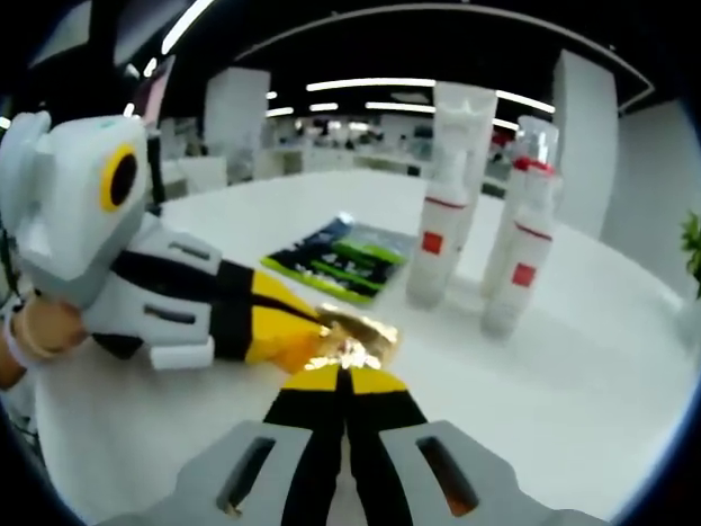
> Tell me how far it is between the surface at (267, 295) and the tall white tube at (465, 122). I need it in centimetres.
20.6
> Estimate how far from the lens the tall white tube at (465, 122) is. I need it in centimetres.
16.3
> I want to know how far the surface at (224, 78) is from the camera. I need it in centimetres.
288.5
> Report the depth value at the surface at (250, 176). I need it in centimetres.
337.5
